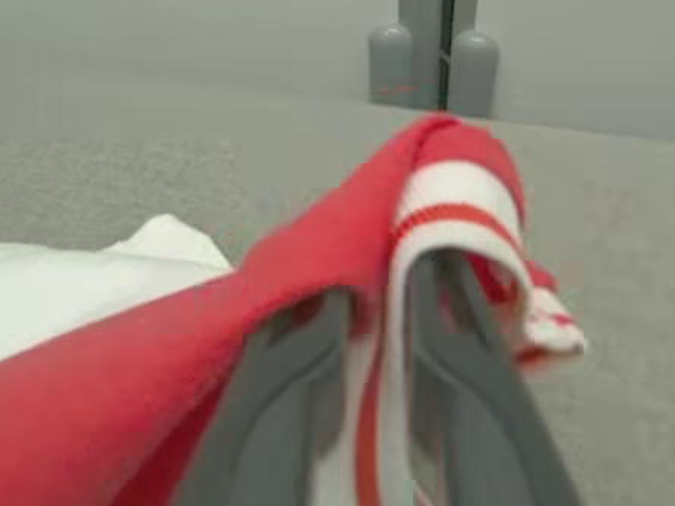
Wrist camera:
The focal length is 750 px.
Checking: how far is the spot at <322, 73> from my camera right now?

66 cm

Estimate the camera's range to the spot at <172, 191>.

31 cm

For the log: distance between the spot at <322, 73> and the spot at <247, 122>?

33 cm

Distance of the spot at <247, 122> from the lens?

35 cm

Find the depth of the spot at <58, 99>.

37 cm

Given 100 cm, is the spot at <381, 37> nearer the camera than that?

yes

